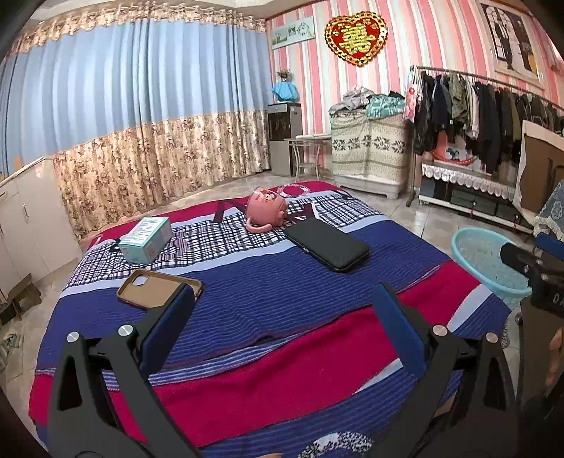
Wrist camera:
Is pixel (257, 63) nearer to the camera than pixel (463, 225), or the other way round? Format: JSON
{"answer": "pixel (463, 225)"}
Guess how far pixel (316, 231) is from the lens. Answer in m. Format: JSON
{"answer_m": 0.40}
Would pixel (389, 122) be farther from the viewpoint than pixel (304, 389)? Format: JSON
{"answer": true}
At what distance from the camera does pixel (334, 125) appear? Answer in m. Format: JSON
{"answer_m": 2.06}
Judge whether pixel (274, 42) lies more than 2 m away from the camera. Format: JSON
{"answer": true}
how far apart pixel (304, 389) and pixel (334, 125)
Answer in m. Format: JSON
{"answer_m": 2.30}
